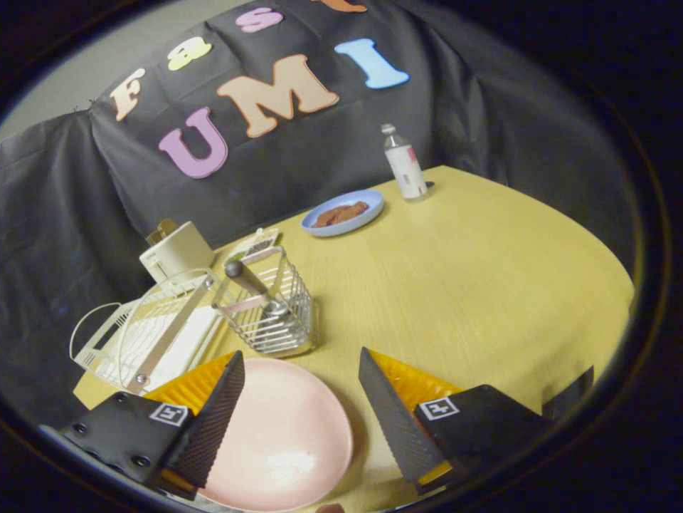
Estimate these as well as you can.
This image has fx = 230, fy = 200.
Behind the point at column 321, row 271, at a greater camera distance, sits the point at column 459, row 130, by 10in.
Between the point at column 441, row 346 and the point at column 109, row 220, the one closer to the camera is the point at column 441, row 346.
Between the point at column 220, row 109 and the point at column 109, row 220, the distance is 29in.
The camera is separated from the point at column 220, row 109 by 24in.
